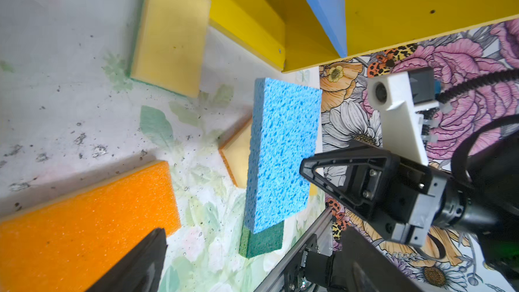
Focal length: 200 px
**Question:** Horizontally speaking, is the light blue sponge seen at (281, 154) between the orange sponge seen at (80, 223) and the right edge of the image?
**Answer:** Yes

**Question:** Which of the image's two halves, left or right, should you print if you want the orange sponge seen at (80, 223) out of the print?
**Answer:** Right

